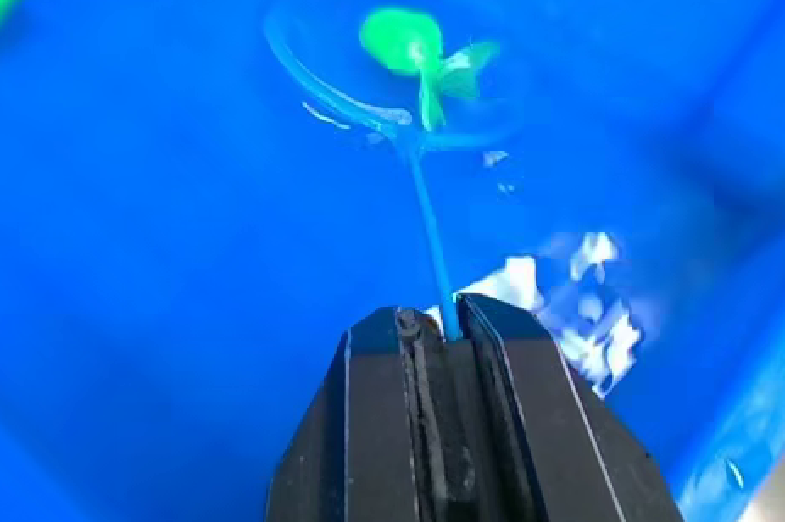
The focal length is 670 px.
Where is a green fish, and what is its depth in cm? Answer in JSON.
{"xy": [400, 39], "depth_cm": 18.0}
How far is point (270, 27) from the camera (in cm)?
18.7
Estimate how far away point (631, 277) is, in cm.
17.3
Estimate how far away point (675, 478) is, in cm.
9.3
